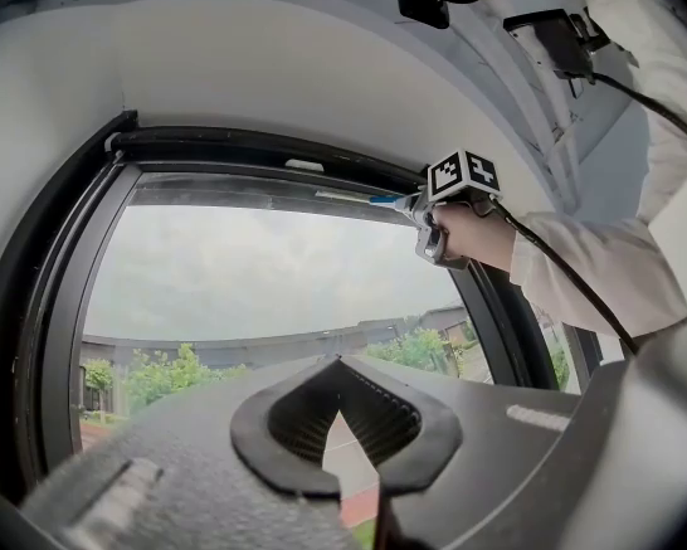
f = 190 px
(1) Range to the squeegee seen at x=364, y=200 in centimetres? Round it. Answer in JSON.
Solution: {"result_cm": 50}
(2) Can you tell how far point x=281, y=96 is from the camera in centimetres? Round it. Answer in JSON.
Solution: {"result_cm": 31}
(3) What depth does the camera see point x=420, y=174 at in centimetres? Round it. Answer in JSON.
Solution: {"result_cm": 60}
